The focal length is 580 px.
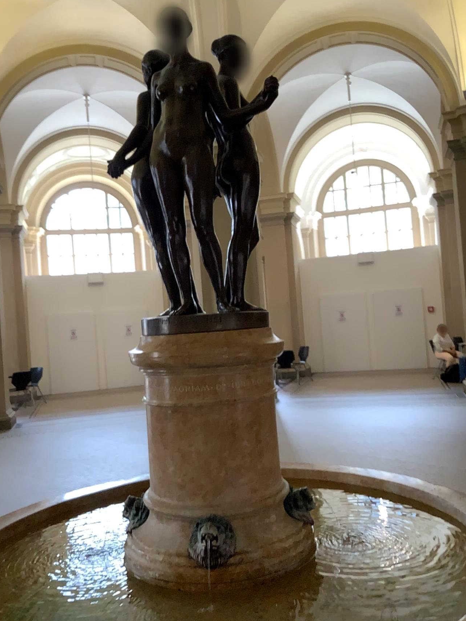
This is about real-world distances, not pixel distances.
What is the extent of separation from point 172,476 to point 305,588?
0.55 meters

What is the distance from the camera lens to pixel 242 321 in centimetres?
187

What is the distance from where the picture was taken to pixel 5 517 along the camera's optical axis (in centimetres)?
232

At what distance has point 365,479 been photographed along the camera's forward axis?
2.58 m

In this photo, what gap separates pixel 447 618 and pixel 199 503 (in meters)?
0.74

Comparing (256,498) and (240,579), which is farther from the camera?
(256,498)

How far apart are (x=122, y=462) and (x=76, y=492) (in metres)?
2.23

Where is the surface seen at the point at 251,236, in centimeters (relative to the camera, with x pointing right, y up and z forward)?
(6, 26, 209)

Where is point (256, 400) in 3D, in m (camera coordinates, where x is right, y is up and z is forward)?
(0.08, -0.29, 1.87)

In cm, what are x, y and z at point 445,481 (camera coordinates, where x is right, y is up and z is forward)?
(132, -107, 366)

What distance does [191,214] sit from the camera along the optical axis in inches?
72.7

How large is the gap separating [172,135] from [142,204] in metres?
0.36

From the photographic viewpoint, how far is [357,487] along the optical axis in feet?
8.43

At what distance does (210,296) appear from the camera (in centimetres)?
192

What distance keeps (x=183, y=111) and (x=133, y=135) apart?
236 mm

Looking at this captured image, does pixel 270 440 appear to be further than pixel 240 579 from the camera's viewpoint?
Yes

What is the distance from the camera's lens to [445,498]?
7.29ft

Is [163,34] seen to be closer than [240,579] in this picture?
No

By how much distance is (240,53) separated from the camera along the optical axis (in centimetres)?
208

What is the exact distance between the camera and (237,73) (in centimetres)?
208

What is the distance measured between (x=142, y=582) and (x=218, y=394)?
0.62m
